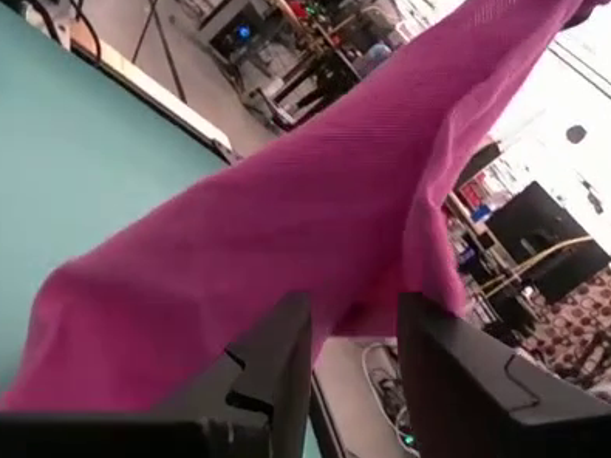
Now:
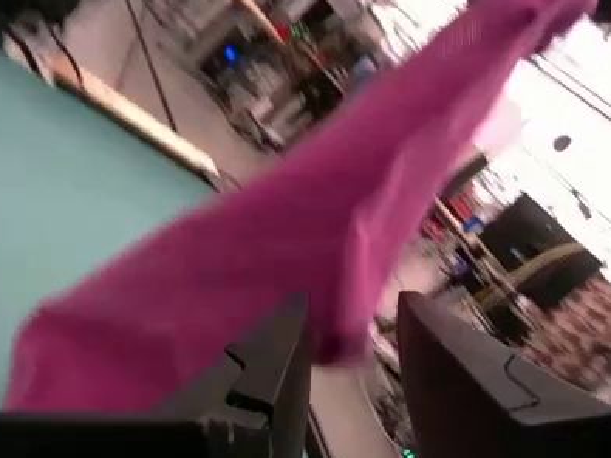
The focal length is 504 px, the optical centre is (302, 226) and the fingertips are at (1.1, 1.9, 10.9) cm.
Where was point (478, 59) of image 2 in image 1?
[520, 22]
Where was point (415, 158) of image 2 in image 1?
[457, 125]
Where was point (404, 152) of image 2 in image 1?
[448, 117]
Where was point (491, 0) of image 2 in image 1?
out of view
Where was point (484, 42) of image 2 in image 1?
[524, 7]
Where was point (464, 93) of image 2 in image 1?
[508, 57]
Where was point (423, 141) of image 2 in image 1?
[471, 104]
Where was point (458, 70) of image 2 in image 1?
[500, 32]
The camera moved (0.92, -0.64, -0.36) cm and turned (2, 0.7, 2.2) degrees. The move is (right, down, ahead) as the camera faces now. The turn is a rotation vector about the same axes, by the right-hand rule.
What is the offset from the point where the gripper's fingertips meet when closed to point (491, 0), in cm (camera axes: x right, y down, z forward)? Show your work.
Same point in image 1: out of view, so can't triangulate
Depth ≈ 14.0 cm
Right of the camera = (x − centre x) × depth / focal length = (491 − 302) × 14.0 / 504 = 5.2 cm
Down from the camera = (y − centre y) × depth / focal length = (0 − 226) × 14.0 / 504 = -6.3 cm
Offset = (right, down, depth) − fingertips = (5.2, -6.3, 14.0) − (1.1, 1.9, 10.9) = (4.1, -8.2, 3.1) cm
Between the fingers? no
